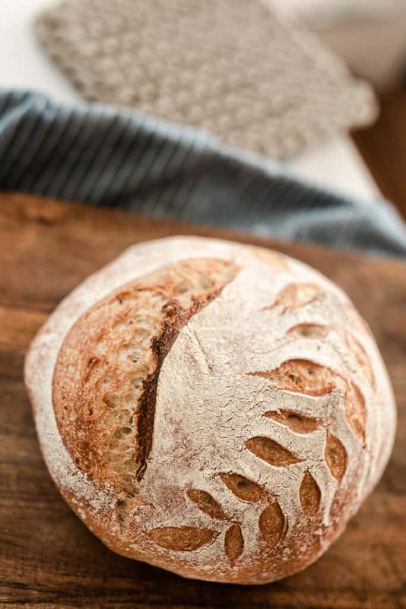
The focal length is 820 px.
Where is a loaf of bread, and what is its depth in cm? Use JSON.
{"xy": [211, 407], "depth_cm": 47.8}
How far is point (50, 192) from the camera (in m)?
0.653
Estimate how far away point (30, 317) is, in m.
0.593
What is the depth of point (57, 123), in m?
0.612
